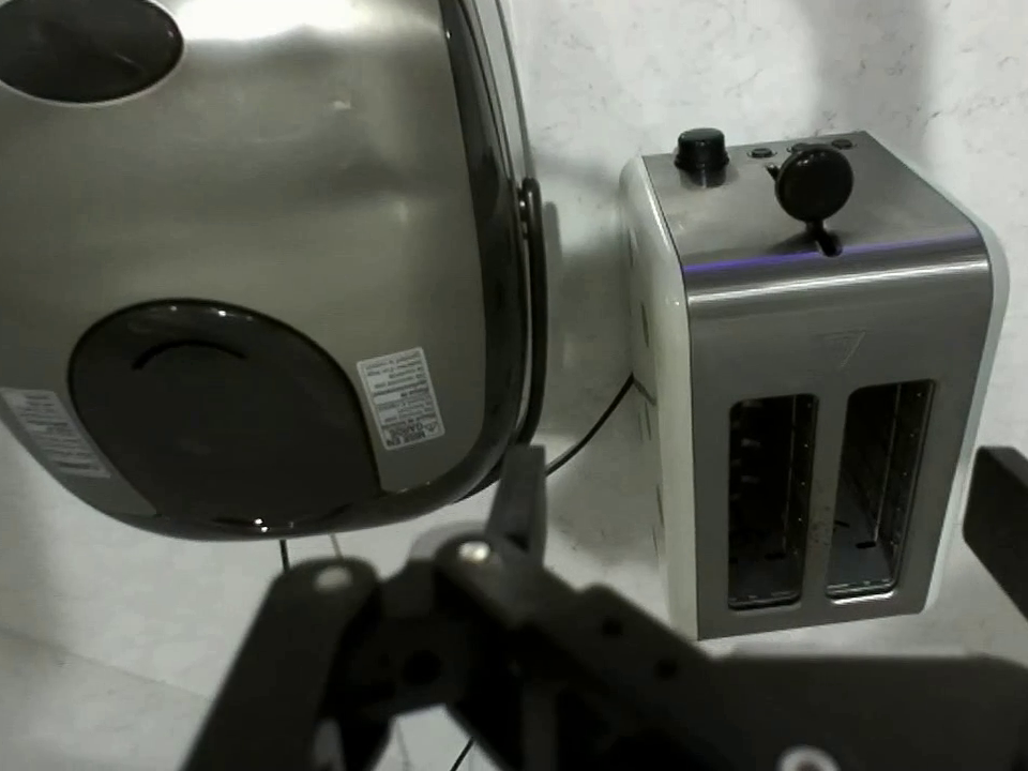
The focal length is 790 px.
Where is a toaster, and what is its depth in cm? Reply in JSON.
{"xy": [826, 333], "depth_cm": 33.1}
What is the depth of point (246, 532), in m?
0.35
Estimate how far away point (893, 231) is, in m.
0.34
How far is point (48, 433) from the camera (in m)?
0.30
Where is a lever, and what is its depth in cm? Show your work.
Pixel: (813, 185)
Edges: (789, 158), (840, 209)
Span in pixels = √((840 - 789)² + (209 - 158)²) = 72 px
Actual span ≈ 3.2 cm
Distance from the camera = focal length × actual span / span in pixels = 790 × 3.2 / 72 = 35.1 cm
